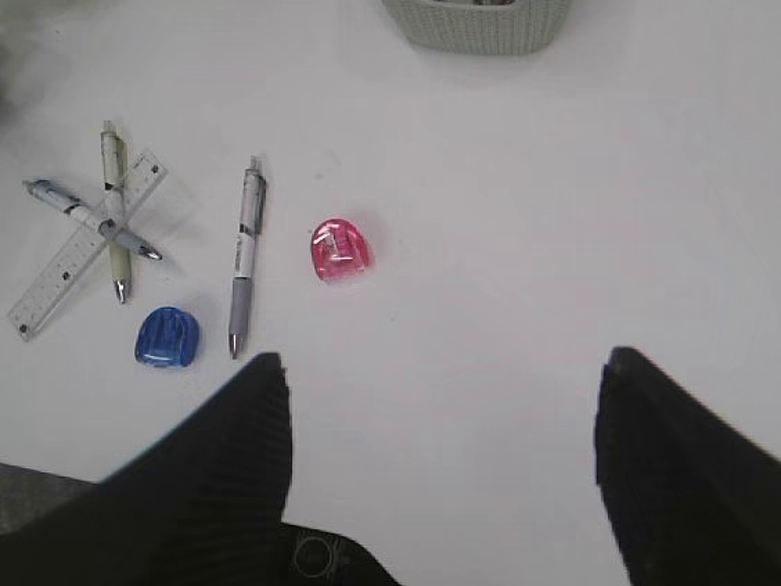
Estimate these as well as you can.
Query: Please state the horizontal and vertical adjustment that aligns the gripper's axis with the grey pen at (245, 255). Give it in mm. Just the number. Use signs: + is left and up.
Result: (131, -145)
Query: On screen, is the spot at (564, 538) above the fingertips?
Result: no
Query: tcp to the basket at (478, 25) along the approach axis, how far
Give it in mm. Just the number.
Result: 386
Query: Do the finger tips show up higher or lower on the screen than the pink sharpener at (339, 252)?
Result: lower
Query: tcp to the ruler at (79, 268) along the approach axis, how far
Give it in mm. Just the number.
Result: 337
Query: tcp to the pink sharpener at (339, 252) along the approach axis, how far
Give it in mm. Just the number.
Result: 321
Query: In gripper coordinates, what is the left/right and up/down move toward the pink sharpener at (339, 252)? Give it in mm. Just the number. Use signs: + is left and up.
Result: (63, -137)
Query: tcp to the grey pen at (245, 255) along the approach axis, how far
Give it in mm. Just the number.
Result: 335
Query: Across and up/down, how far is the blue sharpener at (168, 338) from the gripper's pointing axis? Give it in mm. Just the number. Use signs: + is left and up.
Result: (178, -187)
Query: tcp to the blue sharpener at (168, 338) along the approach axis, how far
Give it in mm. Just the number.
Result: 295
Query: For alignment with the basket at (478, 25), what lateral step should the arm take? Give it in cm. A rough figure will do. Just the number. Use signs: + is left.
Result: -3
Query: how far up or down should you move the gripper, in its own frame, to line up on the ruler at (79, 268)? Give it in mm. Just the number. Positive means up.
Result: -154
